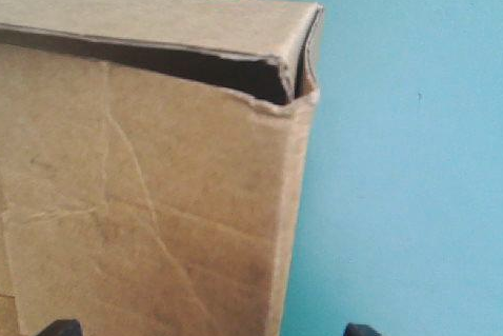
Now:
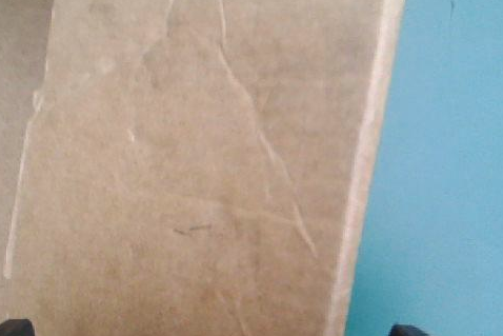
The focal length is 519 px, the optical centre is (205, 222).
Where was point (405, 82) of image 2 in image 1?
[394, 142]
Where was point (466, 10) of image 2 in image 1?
[438, 93]
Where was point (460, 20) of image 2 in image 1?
[434, 100]
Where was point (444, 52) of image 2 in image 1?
[422, 122]
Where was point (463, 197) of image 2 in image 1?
[437, 227]
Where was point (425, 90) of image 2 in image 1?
[409, 148]
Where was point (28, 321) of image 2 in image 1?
on the gripper
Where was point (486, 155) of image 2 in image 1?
[453, 197]
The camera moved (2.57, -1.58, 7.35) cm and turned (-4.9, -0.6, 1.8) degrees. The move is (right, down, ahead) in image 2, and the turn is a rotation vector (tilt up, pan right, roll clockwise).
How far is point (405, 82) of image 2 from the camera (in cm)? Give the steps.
Match in image 1: (394, 142)
Lens distortion: small
Without the rotation = (394, 142) rotated by (4.9, 0.6, -1.8) degrees = (400, 89)
Parallax in y = 89 - 82 = 7 px, too small to triangulate
Depth by eye ≈ 21.4 cm
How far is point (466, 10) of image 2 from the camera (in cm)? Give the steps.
Match in image 1: (438, 93)
Lens distortion: small
Without the rotation = (438, 93) rotated by (4.9, 0.6, -1.8) degrees = (446, 36)
Parallax in y = 36 - 10 = 26 px
Pixels from centre = 36 - 222 = -186 px
Depth = (focal length * move down - pixels from centre * move ahead) / parallax = (519 * (-1.58) - (-186) * 7.35) / 26 = (-820.02 - (-1367.1)) / 26 = 547.08 / 26 = 21.0 cm
